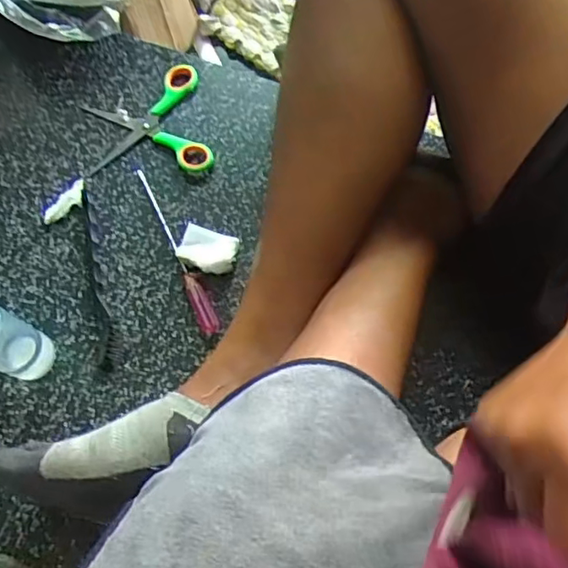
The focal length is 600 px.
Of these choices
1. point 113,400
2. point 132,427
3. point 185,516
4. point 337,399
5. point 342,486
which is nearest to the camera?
point 185,516

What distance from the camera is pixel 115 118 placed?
0.607 metres

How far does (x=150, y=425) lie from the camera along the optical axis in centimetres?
45.3

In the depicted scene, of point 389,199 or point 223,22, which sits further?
point 223,22

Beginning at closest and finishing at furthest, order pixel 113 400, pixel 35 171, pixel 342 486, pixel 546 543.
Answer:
pixel 546 543
pixel 342 486
pixel 113 400
pixel 35 171

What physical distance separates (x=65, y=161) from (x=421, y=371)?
0.397 meters

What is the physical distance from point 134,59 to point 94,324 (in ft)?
0.950

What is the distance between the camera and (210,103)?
0.618 meters

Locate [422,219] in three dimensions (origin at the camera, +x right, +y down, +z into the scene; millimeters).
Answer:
(118, -55, 515)

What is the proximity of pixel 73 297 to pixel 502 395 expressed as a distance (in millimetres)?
404

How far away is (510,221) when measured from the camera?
1.401 feet

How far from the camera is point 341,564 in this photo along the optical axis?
262 mm

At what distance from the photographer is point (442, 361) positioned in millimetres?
534

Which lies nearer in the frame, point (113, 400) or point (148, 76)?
point (113, 400)

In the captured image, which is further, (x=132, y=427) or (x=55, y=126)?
(x=55, y=126)

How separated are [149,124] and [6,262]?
0.191 metres

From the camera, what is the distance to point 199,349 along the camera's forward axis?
0.539 m

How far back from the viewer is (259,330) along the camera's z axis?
467mm

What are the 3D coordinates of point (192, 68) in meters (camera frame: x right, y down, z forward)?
(-0.095, -0.224, 0.625)

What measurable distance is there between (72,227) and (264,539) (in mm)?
399

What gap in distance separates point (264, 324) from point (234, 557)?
22.5 cm

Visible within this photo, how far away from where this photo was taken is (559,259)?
16.80 inches

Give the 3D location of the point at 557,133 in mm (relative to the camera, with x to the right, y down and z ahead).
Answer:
(187, -103, 413)
